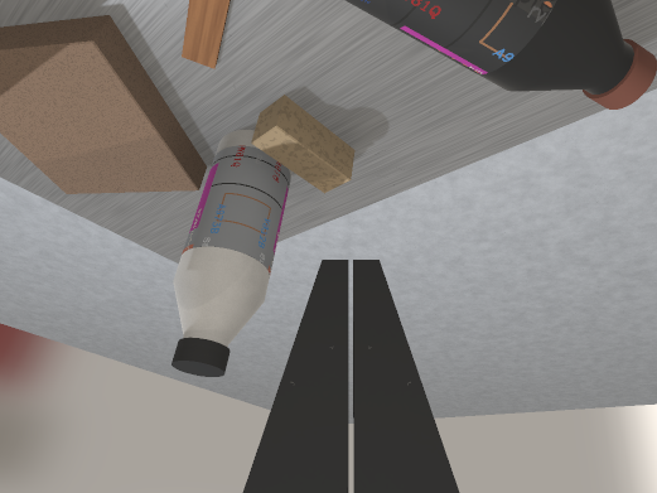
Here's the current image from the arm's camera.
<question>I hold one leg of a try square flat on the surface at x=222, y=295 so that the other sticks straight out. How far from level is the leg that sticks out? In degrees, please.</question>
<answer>26 degrees</answer>
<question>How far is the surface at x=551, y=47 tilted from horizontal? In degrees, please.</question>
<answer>15 degrees</answer>
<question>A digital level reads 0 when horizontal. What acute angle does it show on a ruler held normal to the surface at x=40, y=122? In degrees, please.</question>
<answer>90 degrees</answer>
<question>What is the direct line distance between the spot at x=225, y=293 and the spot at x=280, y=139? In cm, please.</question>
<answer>10 cm</answer>
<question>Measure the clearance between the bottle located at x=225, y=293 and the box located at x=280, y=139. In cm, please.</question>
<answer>1 cm</answer>
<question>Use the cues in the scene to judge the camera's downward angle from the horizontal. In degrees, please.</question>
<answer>30 degrees</answer>
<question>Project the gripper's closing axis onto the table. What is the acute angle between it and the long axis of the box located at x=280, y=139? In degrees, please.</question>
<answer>46 degrees</answer>
